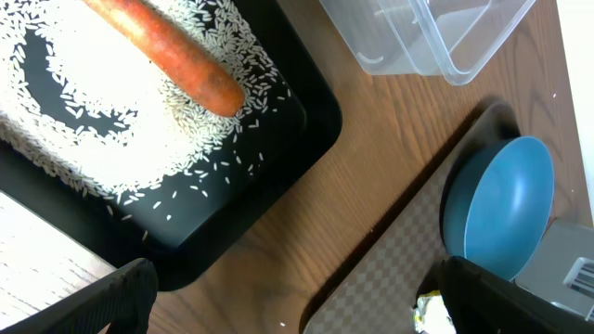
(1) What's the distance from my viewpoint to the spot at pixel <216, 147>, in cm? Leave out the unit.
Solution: 23.3
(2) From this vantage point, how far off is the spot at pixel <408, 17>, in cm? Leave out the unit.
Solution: 19.6
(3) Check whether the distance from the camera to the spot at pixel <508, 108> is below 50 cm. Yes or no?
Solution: Yes.
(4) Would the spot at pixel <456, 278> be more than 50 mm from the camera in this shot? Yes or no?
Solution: Yes.
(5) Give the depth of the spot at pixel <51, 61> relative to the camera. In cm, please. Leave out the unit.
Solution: 17.6
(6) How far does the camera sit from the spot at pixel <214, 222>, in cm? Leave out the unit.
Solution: 23.8
